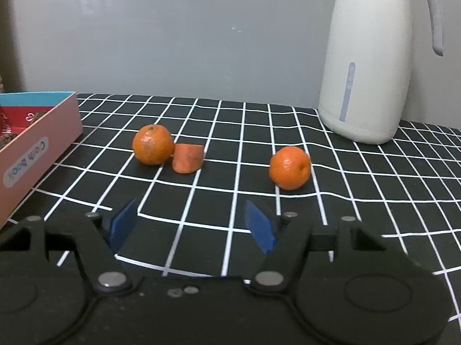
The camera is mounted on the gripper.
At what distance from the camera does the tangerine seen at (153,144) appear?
Approx. 0.254 meters.

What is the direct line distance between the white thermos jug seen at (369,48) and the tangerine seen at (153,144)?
Approx. 0.268 meters.

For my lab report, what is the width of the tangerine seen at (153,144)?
Approx. 0.040 meters.

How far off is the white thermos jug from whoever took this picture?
Approx. 0.247 meters.

